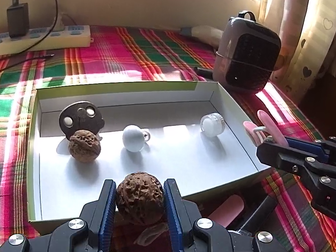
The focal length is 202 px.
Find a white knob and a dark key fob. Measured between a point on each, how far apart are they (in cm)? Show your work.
White knob: at (134, 138), depth ≈ 19.2 cm
Dark key fob: at (80, 118), depth ≈ 19.7 cm
Difference in the image plane ≈ 5.7 cm
Depth difference = 19.7 - 19.2 = 0.5 cm
Distance = √(difference in the image plane² + depth difference²) = √(5.7² + 0.5²) = 5.7 cm
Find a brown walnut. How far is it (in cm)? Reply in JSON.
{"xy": [139, 198], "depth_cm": 10.3}
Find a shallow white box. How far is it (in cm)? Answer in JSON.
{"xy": [238, 120], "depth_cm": 24.2}
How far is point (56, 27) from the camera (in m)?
0.347
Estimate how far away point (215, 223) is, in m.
0.076
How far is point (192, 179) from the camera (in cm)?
19.3
